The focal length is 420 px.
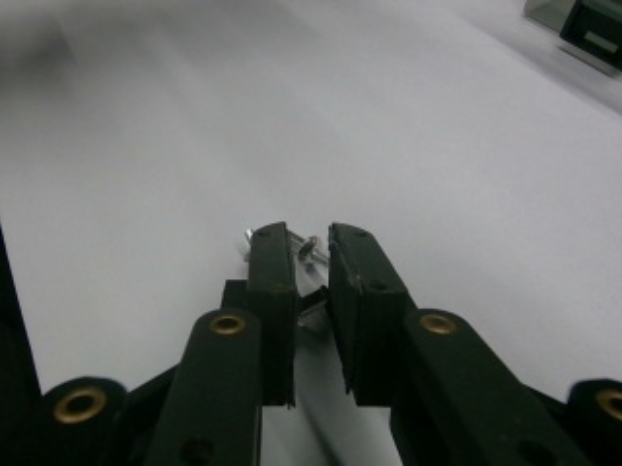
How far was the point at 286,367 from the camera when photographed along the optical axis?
7.5 centimetres

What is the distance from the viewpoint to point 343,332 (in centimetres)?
8.3

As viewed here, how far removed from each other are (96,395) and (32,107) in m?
0.16

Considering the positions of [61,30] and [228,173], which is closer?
[228,173]

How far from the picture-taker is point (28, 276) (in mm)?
123

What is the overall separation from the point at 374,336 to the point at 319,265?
0.116 feet

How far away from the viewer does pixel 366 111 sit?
161 millimetres

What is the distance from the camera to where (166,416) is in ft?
0.16

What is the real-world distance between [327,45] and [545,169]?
3.94 inches

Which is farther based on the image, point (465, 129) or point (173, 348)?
point (465, 129)

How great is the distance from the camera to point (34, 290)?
0.397 feet

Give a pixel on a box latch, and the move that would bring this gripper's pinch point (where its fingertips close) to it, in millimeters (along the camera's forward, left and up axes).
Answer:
(609, 33), offset (47, -107, 77)

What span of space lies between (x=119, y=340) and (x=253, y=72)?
4.67 inches

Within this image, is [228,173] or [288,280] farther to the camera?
[228,173]

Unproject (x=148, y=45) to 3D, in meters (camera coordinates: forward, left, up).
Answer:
(0.187, 0.075, 0.086)

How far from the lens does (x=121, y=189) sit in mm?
142

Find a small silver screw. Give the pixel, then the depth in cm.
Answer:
(310, 251), 10.9 cm

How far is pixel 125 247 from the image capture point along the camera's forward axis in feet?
0.42

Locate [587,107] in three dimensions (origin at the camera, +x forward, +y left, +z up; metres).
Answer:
(0.160, -0.099, 0.045)
